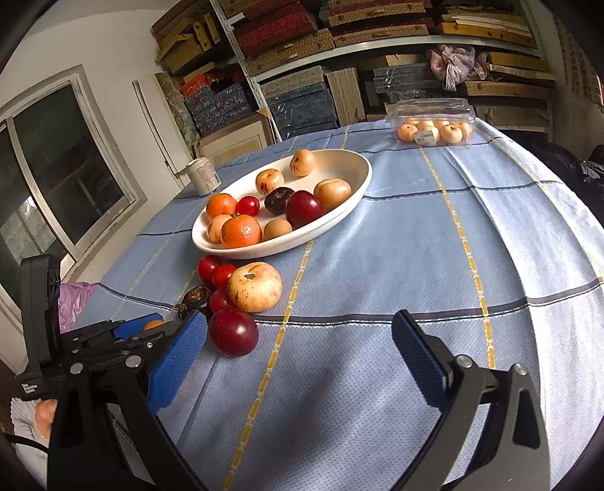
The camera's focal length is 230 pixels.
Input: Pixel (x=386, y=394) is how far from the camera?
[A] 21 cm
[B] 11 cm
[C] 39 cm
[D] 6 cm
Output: B
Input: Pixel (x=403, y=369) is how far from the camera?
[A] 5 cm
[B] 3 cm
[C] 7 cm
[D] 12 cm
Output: D
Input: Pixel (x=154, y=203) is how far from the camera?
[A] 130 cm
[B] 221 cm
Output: A
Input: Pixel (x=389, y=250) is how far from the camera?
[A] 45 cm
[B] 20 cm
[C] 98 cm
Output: B
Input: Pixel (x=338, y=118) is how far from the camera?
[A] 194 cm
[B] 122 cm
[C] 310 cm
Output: B
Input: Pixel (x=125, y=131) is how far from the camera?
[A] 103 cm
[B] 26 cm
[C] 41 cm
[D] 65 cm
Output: A
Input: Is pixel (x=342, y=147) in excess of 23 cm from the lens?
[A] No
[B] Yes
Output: B
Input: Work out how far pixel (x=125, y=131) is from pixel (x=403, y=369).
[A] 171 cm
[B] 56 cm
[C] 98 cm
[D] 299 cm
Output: A
